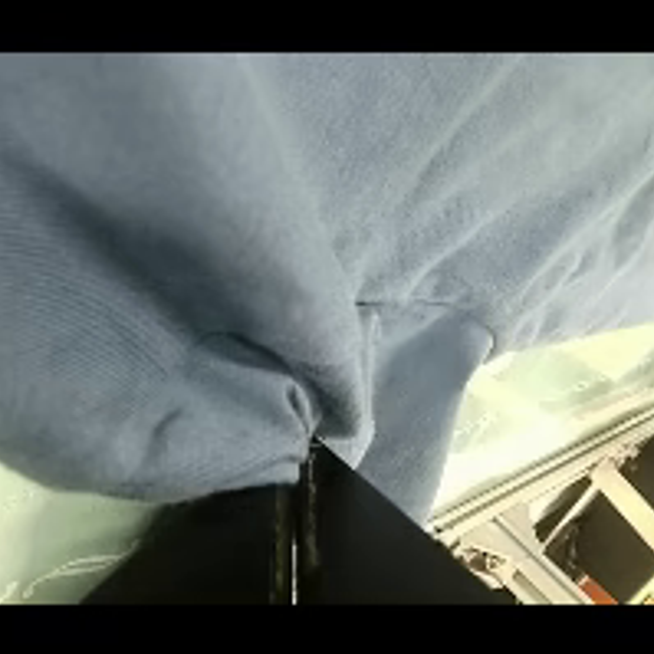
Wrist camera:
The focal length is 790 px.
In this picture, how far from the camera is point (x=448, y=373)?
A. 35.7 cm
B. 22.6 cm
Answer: B
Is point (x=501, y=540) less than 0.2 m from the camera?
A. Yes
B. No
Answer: B
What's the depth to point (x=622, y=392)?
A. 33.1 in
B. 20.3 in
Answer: B
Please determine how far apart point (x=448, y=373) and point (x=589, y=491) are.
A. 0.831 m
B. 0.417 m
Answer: B
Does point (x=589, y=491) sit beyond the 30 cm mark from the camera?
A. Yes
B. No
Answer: A
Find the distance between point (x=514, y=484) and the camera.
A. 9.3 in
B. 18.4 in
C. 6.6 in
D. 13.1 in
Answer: B
